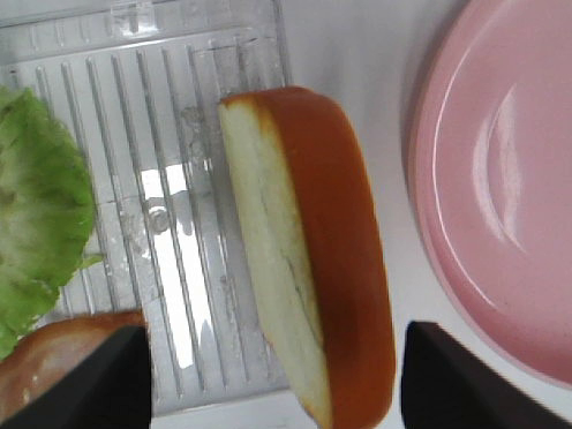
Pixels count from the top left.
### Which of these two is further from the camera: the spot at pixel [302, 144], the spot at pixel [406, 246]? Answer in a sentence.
That would be the spot at pixel [406, 246].

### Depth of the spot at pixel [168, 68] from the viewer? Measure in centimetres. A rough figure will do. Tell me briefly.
About 25 cm from the camera.

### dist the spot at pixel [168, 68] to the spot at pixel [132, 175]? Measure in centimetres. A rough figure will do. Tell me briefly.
Best guess: 5 cm.

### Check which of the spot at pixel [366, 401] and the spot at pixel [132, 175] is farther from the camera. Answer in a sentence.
The spot at pixel [132, 175] is further away.

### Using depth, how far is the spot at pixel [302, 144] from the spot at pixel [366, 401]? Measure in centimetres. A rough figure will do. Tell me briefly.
Best guess: 7 cm.

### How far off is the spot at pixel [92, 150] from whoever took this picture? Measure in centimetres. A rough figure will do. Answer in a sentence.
Its depth is about 26 cm.

